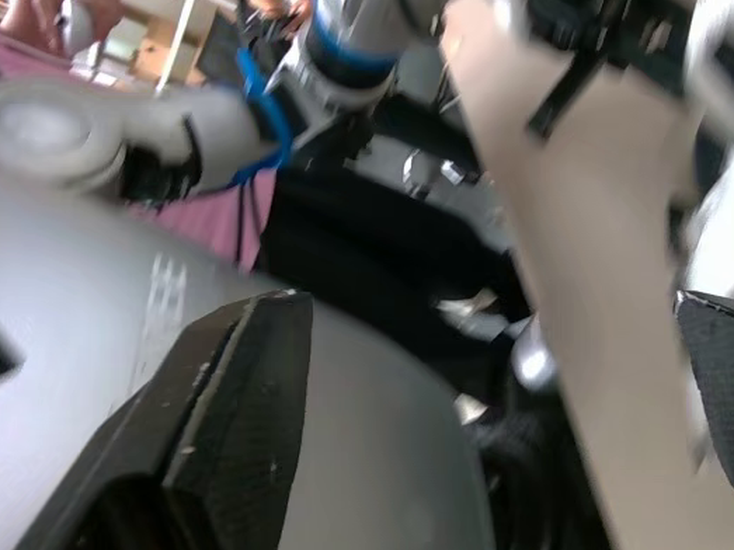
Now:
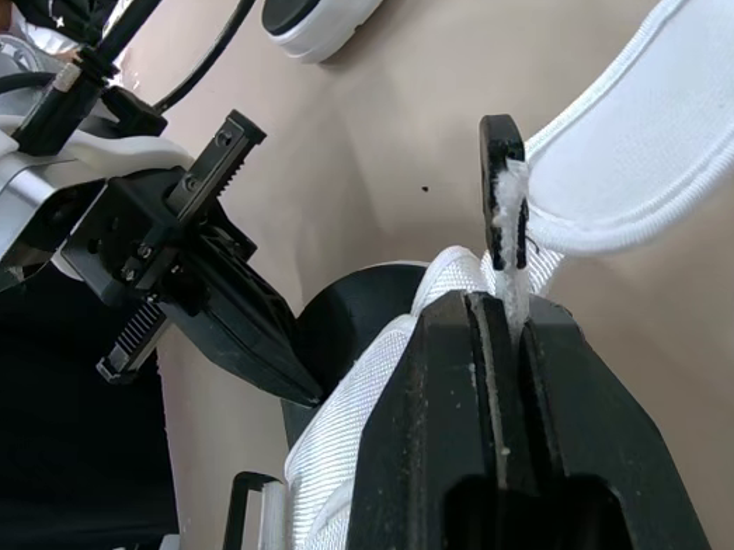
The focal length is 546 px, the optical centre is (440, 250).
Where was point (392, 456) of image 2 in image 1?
on the gripper
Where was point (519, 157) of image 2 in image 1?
moved
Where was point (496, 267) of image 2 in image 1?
moved
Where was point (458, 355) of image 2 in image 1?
on the gripper
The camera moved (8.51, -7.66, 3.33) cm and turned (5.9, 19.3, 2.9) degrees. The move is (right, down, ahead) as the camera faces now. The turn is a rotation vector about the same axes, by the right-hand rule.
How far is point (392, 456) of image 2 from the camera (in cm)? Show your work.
Same point in image 1: it moves with the camera, so can't triangulate
Depth ≈ 6.0 cm
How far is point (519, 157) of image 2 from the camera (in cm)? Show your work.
Same point in image 1: it moved, so can't triangulate
Depth ≈ 7.7 cm
